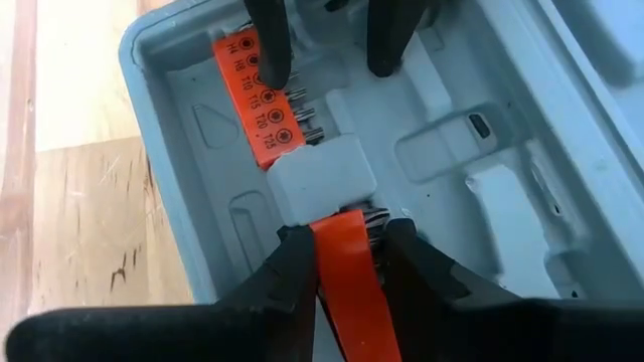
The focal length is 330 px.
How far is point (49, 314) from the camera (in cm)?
3.5
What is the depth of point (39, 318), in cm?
3.5
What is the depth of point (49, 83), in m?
0.11
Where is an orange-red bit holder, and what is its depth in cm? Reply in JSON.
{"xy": [356, 301], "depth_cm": 8.4}
